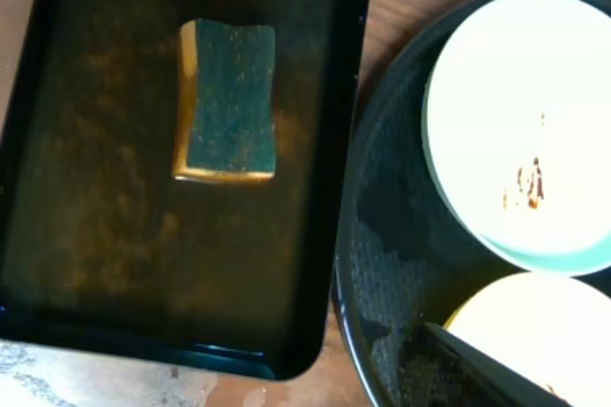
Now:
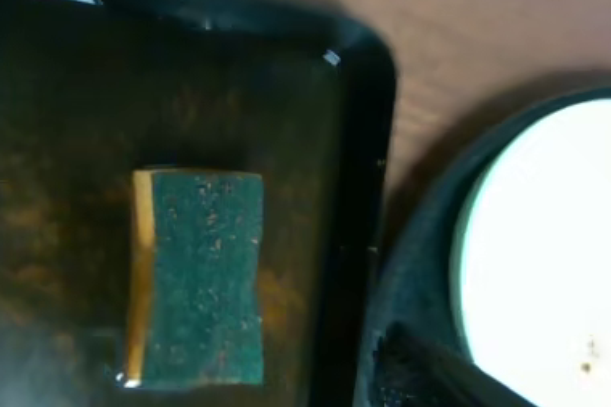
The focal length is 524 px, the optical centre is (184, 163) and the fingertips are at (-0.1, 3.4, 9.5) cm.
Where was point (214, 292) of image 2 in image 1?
[239, 109]
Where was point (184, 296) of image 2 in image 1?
[218, 109]
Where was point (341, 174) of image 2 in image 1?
[334, 39]
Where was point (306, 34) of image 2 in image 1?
out of view
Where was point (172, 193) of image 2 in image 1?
[210, 37]
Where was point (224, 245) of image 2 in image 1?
[247, 75]
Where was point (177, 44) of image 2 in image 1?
out of view
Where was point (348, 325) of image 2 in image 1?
[336, 162]
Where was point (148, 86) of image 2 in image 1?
out of view
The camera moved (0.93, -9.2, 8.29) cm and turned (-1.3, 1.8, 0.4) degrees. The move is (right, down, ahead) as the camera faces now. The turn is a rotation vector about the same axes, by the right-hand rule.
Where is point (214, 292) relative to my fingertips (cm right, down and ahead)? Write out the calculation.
In image 1: (239, 109)
Lens distortion: small
Without the rotation = (239, 109) rotated by (1.3, -1.8, -0.4) degrees = (222, 97)
Parallax in y = 97 - 292 = -195 px
Pixels from centre = 97 - 163 = -66 px
Depth = (focal length * move down - pixels from centre * move ahead) / parallax = (524 * (-9.2) - (-66) * 8.29) / (-195) = (-4820.8 - (-547.14)) / (-195) = -4273.66 / (-195) = 21.9 cm
Right of the camera = (x - centre x) * depth / focal length = (214 - 184) * 21.9 / 524 = 1.3 cm
Down from the camera = (y - centre y) * depth / focal length = (292 - 163) * 21.9 / 524 = 5.4 cm
Offset = (right, down, depth) - fingertips = (1.3, 5.4, 21.9) - (-0.1, 3.4, 9.5) = (1.4, 2.0, 12.4) cm
Between the fingers? no
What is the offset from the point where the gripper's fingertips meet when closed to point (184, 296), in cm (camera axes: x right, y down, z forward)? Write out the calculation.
In image 1: (218, 109)
Lens distortion: small
Without the rotation = (218, 109) rotated by (1.3, -1.8, -0.4) degrees = (201, 97)
Parallax in y = 97 - 296 = -199 px
Pixels from centre = 97 - 163 = -66 px
Depth = (focal length * move down - pixels from centre * move ahead) / parallax = (524 * (-9.2) - (-66) * 8.29) / (-199) = (-4820.8 - (-547.14)) / (-199) = -4273.66 / (-199) = 21.5 cm
Right of the camera = (x - centre x) * depth / focal length = (184 - 184) * 21.5 / 524 = 0.0 cm
Down from the camera = (y - centre y) * depth / focal length = (296 - 163) * 21.5 / 524 = 5.5 cm
Offset = (right, down, depth) - fingertips = (0.0, 5.5, 21.5) - (-0.1, 3.4, 9.5) = (0.1, 2.1, 12.0) cm
Between the fingers? no
